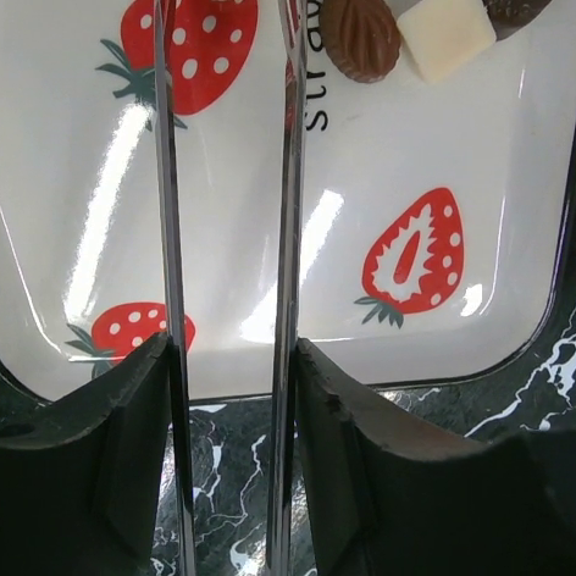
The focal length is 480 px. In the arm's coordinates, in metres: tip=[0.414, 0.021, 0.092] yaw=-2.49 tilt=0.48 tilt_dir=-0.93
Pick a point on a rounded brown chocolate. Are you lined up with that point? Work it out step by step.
Rounded brown chocolate: at (358, 27)
Going straight down, the gripper lands at: (234, 267)
Gap right in the picture ≈ 0.043 m
Gap up in the picture ≈ 0.098 m
Picture right, in the arm's axes = (cos(yaw), sin(yaw)) = (cos(-2.49), sin(-2.49)) = (-0.795, -0.606)
Picture up, in the arm's axes = (-sin(yaw), cos(yaw)) = (0.606, -0.795)
Move = gap right × picture right + gap up × picture up = 0.043 × (-0.795, -0.606) + 0.098 × (0.606, -0.795) = (0.025, -0.104) m
Goal = tip + move = (0.414, 0.021) + (0.025, -0.104) = (0.439, -0.083) m
Distance to move = √(0.025² + (-0.104)²) = 0.107 m
Lined up (within 0.02 m)? 0.107 ≥ 0.02, so no
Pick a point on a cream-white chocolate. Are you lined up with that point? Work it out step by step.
Cream-white chocolate: at (446, 29)
Going straight down, the gripper lands at: (234, 267)
Gap right in the picture ≈ 0.073 m
Gap up in the picture ≈ 0.096 m
Picture right, in the arm's axes = (cos(yaw), sin(yaw)) = (cos(-2.49), sin(-2.49)) = (-0.795, -0.606)
Picture up, in the arm's axes = (-sin(yaw), cos(yaw)) = (0.606, -0.795)
Move = gap right × picture right + gap up × picture up = 0.073 × (-0.795, -0.606) + 0.096 × (0.606, -0.795) = (0.000, -0.121) m
Goal = tip + move = (0.414, 0.021) + (0.000, -0.121) = (0.414, -0.100) m
Distance to move = √(0.000² + (-0.121)²) = 0.121 m
Lined up (within 0.02 m)? 0.121 ≥ 0.02, so no
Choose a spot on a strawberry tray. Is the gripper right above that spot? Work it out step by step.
Strawberry tray: at (442, 184)
Going straight down, the gripper lands at: (234, 267)
Gap right in the picture ≈ 0.088 m
Gap up in the picture ≈ 0.040 m
Picture right, in the arm's axes = (cos(yaw), sin(yaw)) = (cos(-2.49), sin(-2.49)) = (-0.795, -0.606)
Picture up, in the arm's axes = (-sin(yaw), cos(yaw)) = (0.606, -0.795)
Move = gap right × picture right + gap up × picture up = 0.088 × (-0.795, -0.606) + 0.040 × (0.606, -0.795) = (-0.046, -0.085) m
Goal = tip + move = (0.414, 0.021) + (-0.046, -0.085) = (0.368, -0.064) m
Distance to move = √((-0.046)² + (-0.085)²) = 0.097 m
Lined up (within 0.02 m)? 0.097 ≥ 0.02, so no
